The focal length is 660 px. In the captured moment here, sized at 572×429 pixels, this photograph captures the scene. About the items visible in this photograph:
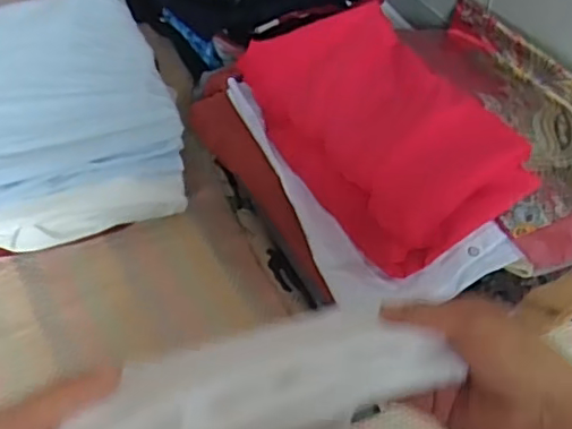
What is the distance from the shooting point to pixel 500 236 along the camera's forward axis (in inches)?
27.73

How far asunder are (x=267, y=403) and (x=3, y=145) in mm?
563

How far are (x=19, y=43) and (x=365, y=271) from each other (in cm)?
50.0

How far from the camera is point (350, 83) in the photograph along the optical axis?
81.0 cm

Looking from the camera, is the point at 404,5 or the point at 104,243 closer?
the point at 104,243

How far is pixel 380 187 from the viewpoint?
27.31 inches

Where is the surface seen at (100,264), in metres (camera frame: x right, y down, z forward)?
(-0.227, 0.061, 0.806)

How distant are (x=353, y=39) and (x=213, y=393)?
2.205ft

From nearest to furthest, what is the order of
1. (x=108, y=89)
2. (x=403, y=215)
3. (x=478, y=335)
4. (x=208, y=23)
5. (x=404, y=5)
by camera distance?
(x=478, y=335), (x=403, y=215), (x=108, y=89), (x=208, y=23), (x=404, y=5)

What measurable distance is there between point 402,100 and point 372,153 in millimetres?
104

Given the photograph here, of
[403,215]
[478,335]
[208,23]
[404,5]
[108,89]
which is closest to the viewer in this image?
[478,335]

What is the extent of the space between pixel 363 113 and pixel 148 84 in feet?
0.91

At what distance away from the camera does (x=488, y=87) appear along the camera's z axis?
0.88 m

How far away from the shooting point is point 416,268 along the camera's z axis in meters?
0.70

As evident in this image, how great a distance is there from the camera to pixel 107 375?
30.8 centimetres

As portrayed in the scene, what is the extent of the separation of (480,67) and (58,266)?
63.2 centimetres

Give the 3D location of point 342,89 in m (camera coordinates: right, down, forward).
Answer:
(0.068, -0.150, 0.798)

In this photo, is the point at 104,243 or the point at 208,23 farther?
the point at 208,23

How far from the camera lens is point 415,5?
1.09 m

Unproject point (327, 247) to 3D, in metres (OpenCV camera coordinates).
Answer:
(0.046, 0.036, 0.728)

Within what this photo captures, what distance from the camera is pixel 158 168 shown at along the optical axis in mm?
803

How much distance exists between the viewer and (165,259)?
2.665 feet

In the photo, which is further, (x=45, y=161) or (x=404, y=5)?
(x=404, y=5)
